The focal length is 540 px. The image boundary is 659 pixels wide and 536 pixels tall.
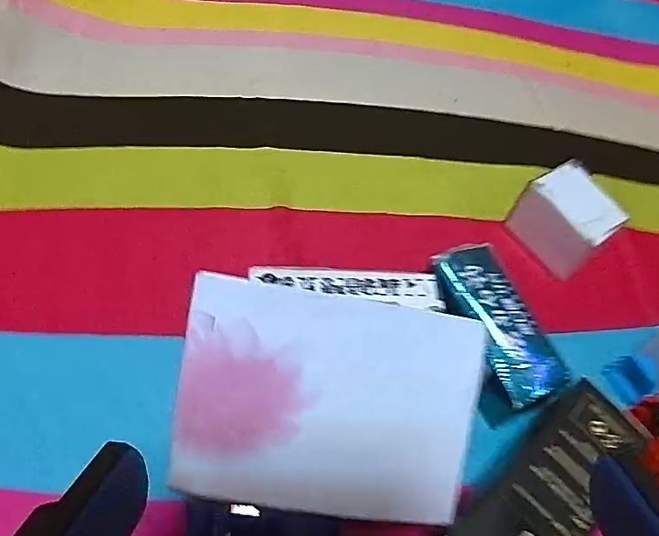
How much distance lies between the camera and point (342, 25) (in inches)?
14.32

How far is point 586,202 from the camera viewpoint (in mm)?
238

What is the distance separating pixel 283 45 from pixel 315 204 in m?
0.145

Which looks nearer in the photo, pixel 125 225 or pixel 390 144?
pixel 125 225

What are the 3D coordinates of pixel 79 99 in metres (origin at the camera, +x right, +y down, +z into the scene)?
(-0.143, -0.096, 0.273)

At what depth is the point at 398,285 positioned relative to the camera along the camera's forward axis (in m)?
0.200

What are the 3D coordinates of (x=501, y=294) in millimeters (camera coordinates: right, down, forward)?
(67, 10, 203)

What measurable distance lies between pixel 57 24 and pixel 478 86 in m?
0.286

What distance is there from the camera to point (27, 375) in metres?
0.183

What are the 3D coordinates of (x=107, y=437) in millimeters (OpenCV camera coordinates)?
(-81, 60, 176)

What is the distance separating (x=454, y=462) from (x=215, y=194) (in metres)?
0.163

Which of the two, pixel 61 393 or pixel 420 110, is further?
pixel 420 110

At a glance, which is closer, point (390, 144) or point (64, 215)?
point (64, 215)

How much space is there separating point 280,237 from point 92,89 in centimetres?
15.3

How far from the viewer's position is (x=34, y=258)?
21.2cm

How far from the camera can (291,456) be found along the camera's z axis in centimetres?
14.5

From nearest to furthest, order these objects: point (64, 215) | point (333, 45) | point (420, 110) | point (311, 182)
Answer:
1. point (64, 215)
2. point (311, 182)
3. point (420, 110)
4. point (333, 45)

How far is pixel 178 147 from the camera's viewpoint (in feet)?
0.864

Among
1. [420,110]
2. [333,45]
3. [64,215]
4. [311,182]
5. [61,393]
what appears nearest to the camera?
[61,393]

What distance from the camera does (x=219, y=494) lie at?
0.468 ft

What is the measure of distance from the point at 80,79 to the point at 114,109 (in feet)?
0.128

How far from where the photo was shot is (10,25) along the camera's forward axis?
0.268 meters

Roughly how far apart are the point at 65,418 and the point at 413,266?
0.527ft
